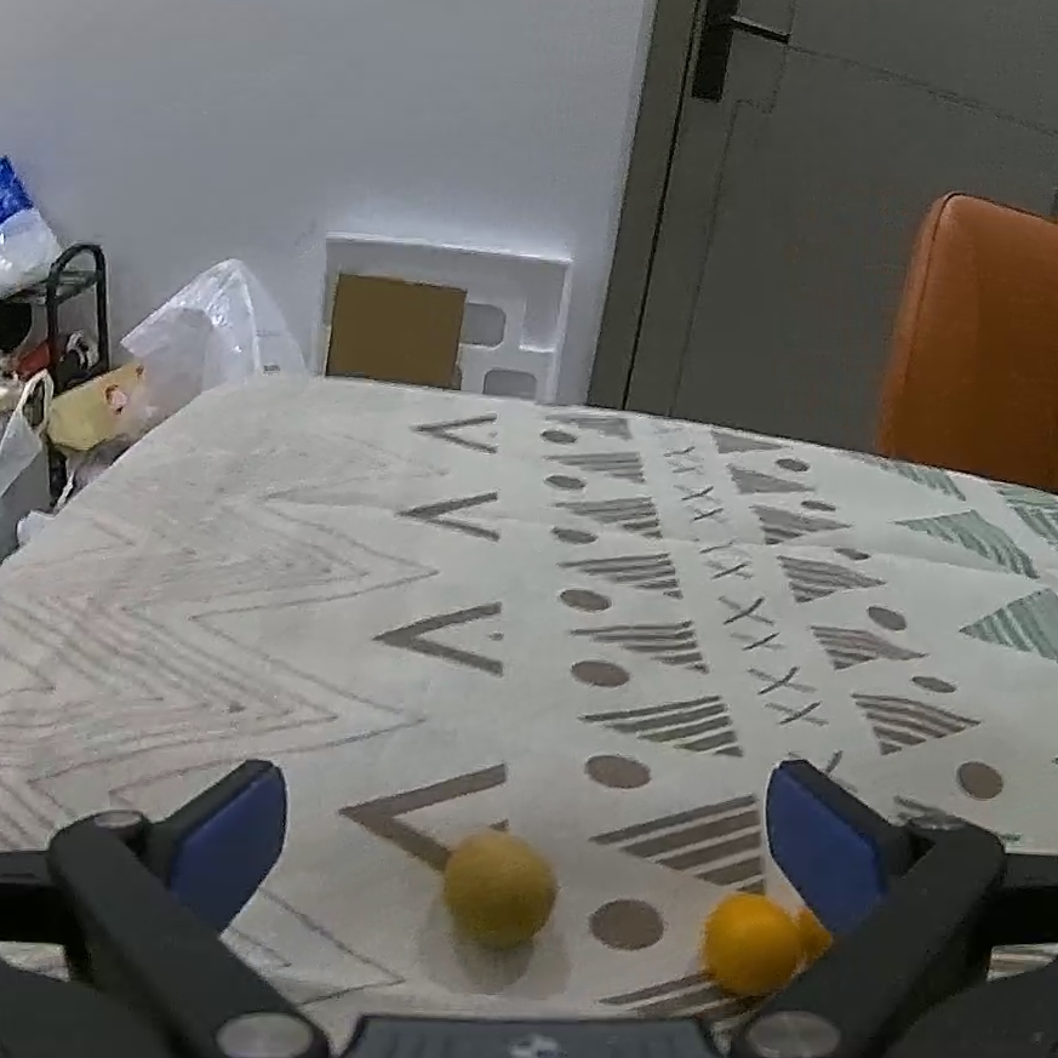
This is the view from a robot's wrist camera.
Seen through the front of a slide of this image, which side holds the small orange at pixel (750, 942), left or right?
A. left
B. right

B. right

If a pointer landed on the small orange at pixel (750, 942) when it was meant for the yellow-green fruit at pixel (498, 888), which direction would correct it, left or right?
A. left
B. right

A. left

